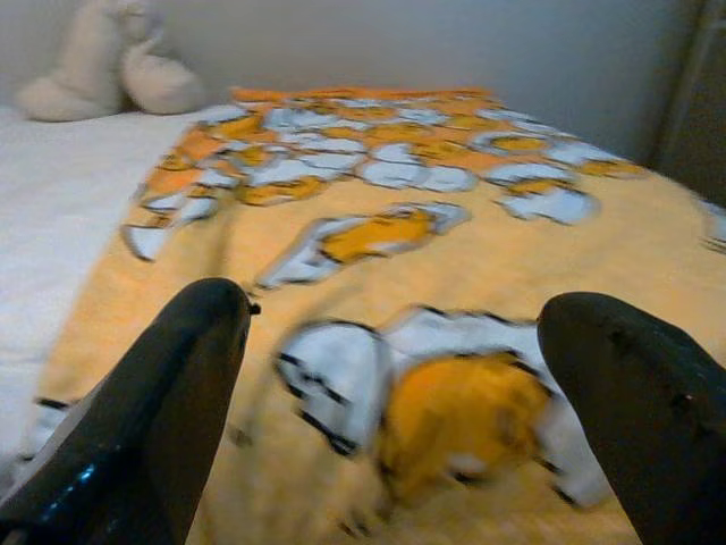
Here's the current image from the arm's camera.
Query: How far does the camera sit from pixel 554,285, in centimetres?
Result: About 45.3cm
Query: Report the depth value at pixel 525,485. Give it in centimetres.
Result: About 38.4cm
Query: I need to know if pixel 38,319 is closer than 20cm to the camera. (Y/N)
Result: N
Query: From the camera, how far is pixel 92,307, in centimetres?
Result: About 44.0cm
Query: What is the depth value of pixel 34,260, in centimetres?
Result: About 54.8cm
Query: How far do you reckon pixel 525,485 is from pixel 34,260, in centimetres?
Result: About 58.3cm
